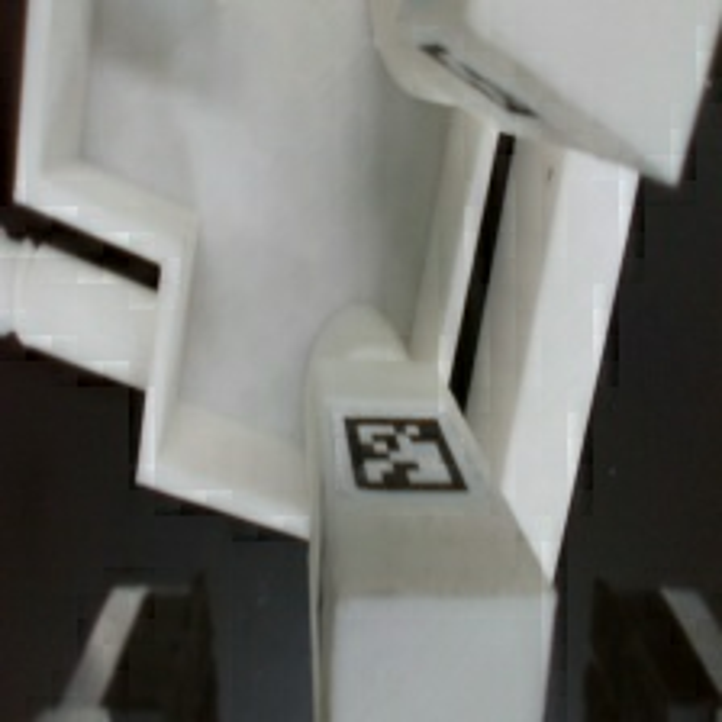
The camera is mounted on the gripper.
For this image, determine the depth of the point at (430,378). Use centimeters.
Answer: 12
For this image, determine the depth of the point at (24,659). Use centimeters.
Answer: 15
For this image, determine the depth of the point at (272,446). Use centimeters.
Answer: 15
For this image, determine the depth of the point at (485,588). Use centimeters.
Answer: 7
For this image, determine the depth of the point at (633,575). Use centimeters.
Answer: 18
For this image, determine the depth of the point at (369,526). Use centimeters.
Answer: 8
